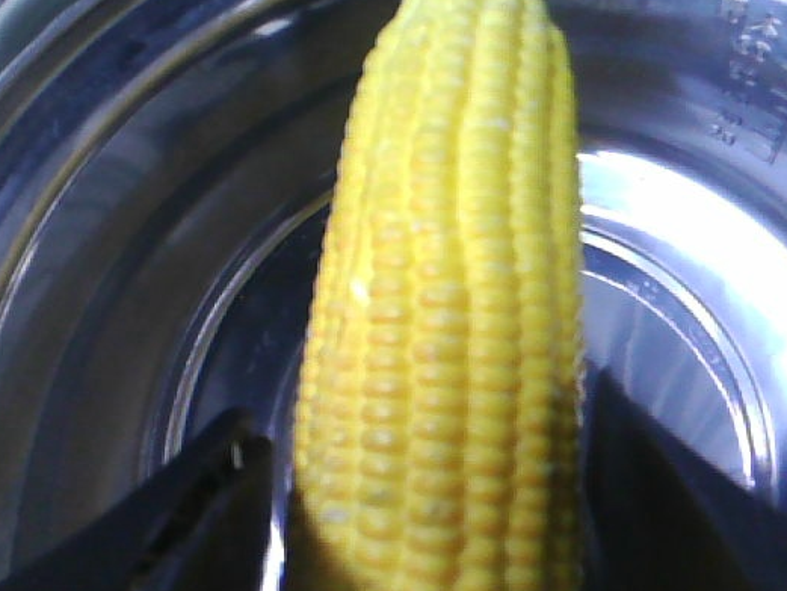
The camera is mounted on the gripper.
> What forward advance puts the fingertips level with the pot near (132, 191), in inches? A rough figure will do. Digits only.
3
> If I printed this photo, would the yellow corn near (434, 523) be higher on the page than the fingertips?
no
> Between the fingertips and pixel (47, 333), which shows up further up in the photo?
pixel (47, 333)
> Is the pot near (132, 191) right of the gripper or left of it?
left
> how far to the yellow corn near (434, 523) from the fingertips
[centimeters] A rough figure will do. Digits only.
3
